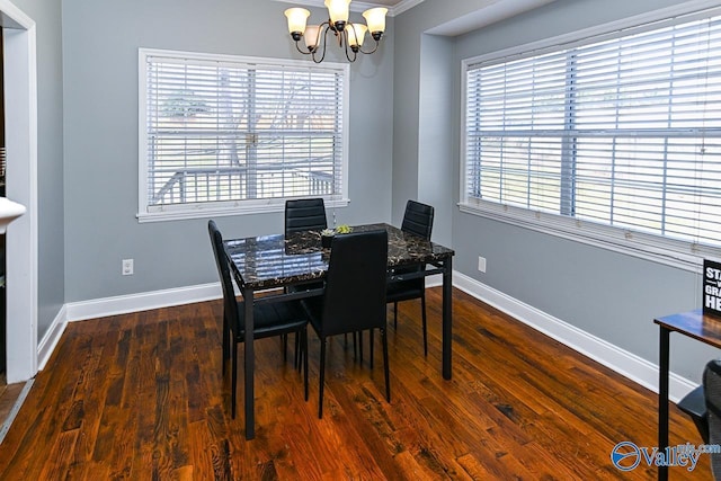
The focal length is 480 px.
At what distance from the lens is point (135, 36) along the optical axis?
3703mm

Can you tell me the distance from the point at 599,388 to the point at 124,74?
13.1 ft

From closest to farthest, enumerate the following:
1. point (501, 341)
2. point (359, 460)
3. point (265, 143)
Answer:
point (359, 460)
point (501, 341)
point (265, 143)

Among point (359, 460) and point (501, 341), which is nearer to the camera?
point (359, 460)

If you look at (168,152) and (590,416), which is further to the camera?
(168,152)

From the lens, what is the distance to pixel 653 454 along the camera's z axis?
7.11ft

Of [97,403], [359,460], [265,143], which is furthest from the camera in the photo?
[265,143]

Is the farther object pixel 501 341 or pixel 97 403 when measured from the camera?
pixel 501 341

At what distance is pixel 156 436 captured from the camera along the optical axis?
228cm

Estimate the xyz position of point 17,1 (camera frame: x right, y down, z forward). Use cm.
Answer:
(-176, -122, 244)

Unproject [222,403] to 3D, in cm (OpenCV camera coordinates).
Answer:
(-75, 89, 259)

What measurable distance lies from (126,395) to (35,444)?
0.50 metres

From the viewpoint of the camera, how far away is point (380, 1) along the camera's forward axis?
14.6 feet

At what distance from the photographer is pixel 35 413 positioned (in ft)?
8.02

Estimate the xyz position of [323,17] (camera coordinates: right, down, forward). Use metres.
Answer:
(-0.33, -2.04, 4.35)

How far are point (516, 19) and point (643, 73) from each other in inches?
49.4

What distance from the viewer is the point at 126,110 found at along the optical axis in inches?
147

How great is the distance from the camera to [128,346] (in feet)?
10.8

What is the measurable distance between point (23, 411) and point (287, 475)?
1.51 m

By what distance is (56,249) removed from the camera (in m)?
3.42

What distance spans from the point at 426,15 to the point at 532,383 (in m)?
3.13

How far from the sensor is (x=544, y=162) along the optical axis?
3549 mm

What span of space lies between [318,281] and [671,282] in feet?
6.46
